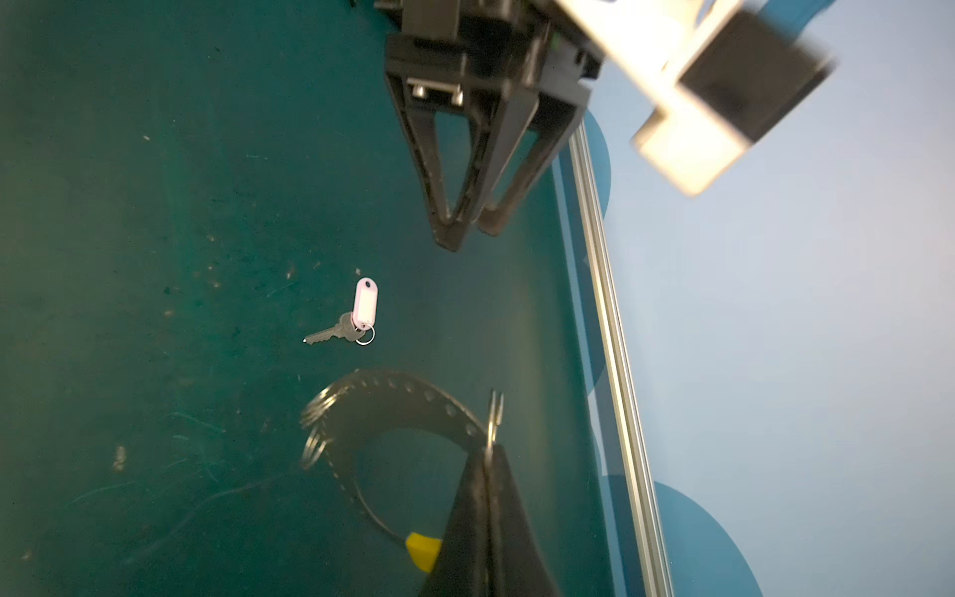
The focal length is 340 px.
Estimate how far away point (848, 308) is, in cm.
42.7
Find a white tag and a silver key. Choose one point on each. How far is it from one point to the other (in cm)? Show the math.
White tag: at (366, 291), depth ≈ 32.0 cm
Silver key: at (343, 330), depth ≈ 29.6 cm
Difference across the image ≈ 3.4 cm
Depth difference = 32.0 - 29.6 = 2.4 cm
Total distance = √(difference across the image² + depth difference²) = √(3.4² + 2.4²) = 4.2 cm
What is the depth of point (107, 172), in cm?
21.1
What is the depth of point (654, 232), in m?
0.597
